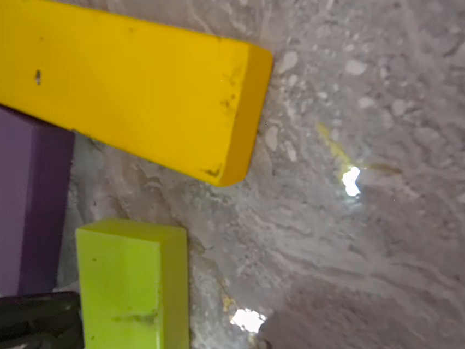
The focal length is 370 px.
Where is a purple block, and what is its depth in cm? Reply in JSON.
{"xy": [22, 149], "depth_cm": 11.0}
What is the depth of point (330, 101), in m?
0.085
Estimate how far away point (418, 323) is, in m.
0.085
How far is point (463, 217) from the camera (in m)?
0.078
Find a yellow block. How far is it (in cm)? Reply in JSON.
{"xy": [160, 89], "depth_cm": 8.5}
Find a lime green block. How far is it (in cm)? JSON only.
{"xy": [131, 256], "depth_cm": 10.0}
